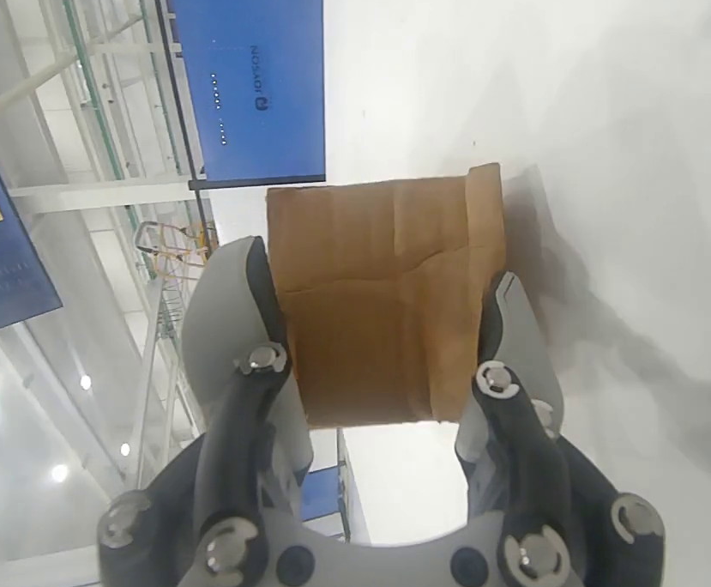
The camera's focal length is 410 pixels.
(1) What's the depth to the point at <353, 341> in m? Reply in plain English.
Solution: The point at <353, 341> lies at roughly 0.13 meters from the camera.
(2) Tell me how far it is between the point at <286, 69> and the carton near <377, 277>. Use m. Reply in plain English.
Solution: The straight-line distance between the point at <286, 69> and the carton near <377, 277> is 3.18 meters.
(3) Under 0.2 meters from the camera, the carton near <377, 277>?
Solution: yep
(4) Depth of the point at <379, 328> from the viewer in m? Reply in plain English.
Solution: Seen from the camera, the point at <379, 328> lies at a depth of 0.13 meters.
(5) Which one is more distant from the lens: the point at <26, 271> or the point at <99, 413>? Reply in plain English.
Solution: For the point at <26, 271> versus the point at <99, 413>, the deeper object is the point at <99, 413>.
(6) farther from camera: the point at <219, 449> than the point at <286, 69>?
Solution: nope
